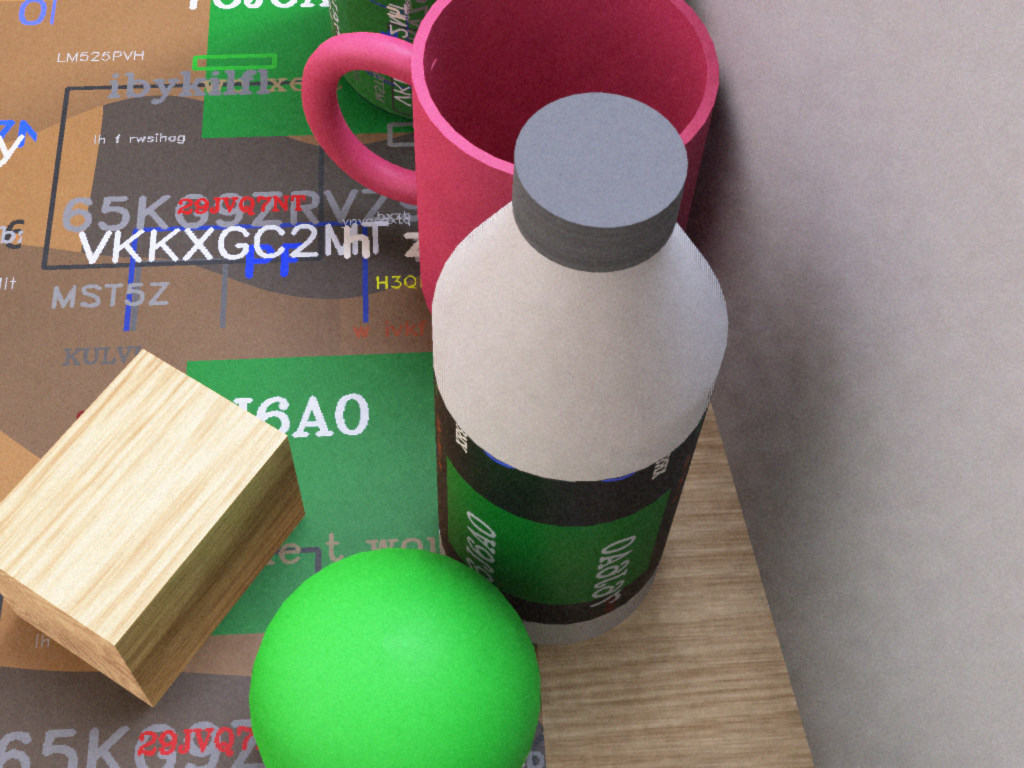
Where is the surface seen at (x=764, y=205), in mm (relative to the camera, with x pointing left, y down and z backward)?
(-60, -42, -325)

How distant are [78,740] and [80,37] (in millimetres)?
241

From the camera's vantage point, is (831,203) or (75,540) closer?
(831,203)

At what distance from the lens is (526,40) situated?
384 millimetres

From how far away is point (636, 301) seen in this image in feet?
0.821

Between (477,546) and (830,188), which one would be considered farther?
(477,546)

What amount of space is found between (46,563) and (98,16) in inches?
8.94

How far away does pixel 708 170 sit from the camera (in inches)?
14.51

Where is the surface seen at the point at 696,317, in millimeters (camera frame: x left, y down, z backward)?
(-35, -13, -264)

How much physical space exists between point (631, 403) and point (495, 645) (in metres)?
0.070

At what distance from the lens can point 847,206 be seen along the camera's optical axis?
0.896 ft

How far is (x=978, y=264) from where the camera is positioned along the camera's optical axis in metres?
0.221

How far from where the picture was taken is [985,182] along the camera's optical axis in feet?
0.705

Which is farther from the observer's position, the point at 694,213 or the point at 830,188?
the point at 694,213

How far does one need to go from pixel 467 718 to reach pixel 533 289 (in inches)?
3.80

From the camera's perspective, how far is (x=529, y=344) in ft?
0.838

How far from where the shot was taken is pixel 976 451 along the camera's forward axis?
0.230 meters

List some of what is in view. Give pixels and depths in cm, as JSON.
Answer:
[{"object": "ball", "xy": [395, 669], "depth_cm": 28.6}, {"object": "block", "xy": [147, 524], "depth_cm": 32.4}]
